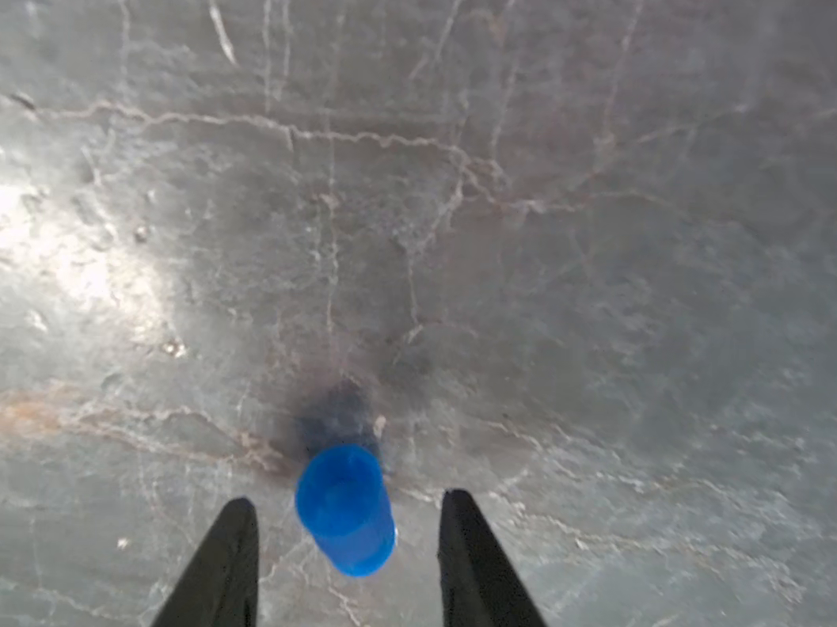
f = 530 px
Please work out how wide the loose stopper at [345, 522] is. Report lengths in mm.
17 millimetres

